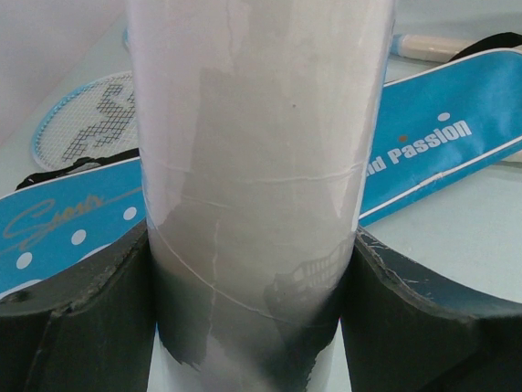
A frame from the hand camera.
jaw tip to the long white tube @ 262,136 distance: 0.078 meters
